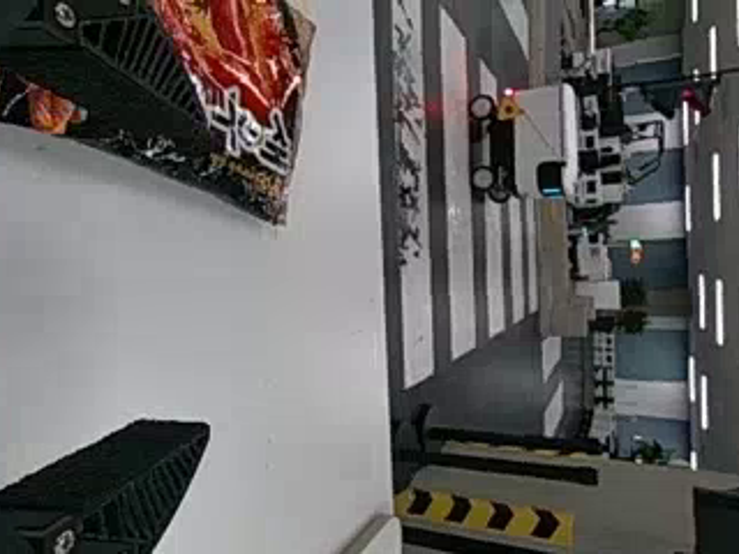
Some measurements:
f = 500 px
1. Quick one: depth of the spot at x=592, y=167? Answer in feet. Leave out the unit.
27.2
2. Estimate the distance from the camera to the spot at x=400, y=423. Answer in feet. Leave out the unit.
7.9
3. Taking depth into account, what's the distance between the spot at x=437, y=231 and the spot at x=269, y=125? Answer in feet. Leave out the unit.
8.6
